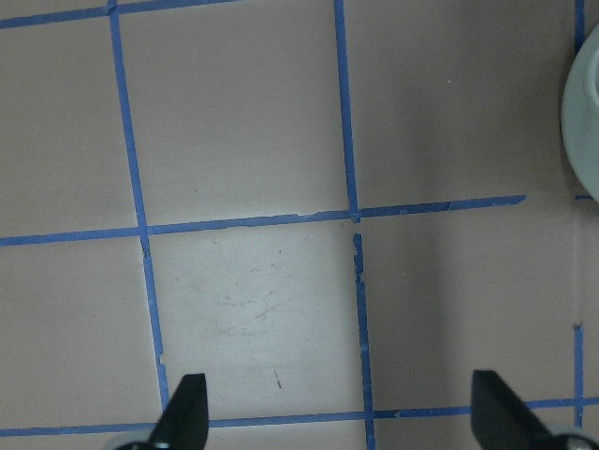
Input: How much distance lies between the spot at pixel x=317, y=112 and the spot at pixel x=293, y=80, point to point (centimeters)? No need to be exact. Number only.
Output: 4
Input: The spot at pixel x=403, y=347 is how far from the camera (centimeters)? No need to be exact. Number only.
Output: 50
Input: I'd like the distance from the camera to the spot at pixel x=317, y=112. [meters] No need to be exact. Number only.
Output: 0.46
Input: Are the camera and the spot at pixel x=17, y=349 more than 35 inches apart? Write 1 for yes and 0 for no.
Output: 0
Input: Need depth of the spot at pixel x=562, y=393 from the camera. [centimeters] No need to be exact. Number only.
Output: 50
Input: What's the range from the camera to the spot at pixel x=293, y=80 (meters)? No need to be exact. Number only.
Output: 0.46
